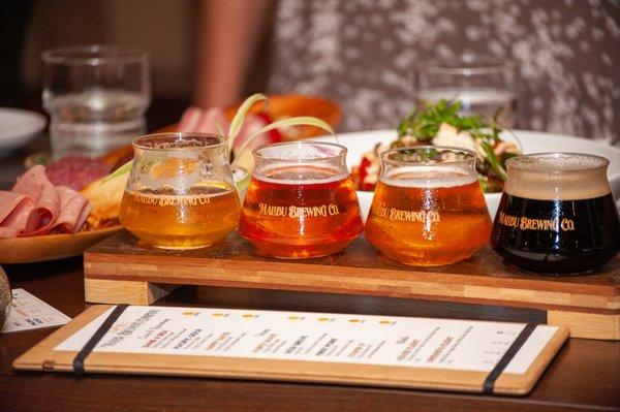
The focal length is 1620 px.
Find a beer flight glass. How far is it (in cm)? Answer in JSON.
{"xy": [300, 201], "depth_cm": 98.3}
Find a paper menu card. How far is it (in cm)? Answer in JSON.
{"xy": [314, 336], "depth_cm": 93.0}
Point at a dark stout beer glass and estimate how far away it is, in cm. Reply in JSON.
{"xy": [557, 214], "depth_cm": 94.3}
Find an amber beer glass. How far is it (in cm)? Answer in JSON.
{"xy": [428, 207], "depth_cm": 96.2}
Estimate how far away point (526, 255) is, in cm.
95.0
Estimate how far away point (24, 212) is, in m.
1.071
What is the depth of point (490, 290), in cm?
95.2
